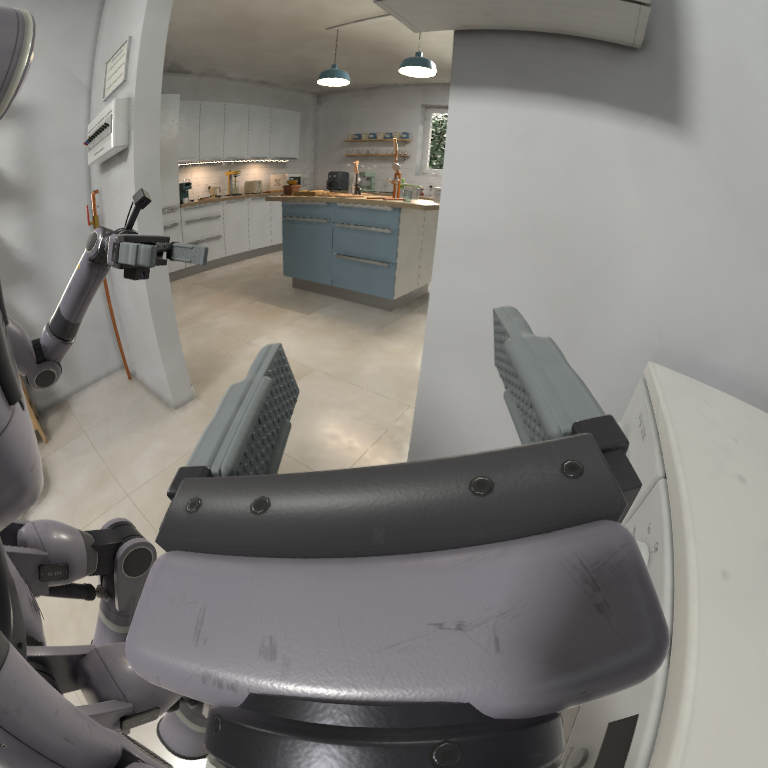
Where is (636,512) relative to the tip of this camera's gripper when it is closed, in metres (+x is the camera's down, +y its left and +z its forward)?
(0.136, -0.238, 0.105)

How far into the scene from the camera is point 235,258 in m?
4.148

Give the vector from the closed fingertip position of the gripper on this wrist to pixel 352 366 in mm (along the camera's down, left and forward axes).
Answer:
(-87, 184, 1862)

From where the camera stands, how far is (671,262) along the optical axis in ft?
1.194

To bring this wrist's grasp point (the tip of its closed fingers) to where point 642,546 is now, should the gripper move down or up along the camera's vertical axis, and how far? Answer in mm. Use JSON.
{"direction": "down", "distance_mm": 142}

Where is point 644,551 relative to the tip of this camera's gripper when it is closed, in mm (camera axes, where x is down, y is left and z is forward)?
(144, -200, 45)

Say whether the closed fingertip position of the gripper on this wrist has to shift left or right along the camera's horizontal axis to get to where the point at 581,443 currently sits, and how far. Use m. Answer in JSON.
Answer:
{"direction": "right", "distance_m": 0.037}

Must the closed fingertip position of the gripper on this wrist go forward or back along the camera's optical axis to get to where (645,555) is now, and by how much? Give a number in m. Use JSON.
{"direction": "forward", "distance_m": 0.042}

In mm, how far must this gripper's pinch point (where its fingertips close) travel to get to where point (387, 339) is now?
2218

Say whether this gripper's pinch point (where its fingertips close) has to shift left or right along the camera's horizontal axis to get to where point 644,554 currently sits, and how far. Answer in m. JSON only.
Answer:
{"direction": "right", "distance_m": 0.198}

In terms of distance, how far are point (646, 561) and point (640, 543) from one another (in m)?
0.019

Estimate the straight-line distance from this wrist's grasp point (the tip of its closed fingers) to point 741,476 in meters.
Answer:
0.344

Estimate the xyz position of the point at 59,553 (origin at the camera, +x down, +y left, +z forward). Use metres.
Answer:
(0.290, 0.555, 0.366)

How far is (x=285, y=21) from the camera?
1.835 m

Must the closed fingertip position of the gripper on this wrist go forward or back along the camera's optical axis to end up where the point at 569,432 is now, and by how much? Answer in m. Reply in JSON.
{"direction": "back", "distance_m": 0.074}

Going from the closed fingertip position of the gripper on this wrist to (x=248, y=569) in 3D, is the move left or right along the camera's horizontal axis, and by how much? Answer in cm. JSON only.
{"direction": "left", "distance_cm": 2.6}

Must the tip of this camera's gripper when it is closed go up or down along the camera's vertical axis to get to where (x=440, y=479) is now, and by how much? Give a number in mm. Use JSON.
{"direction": "down", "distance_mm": 32}

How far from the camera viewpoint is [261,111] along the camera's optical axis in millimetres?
3579
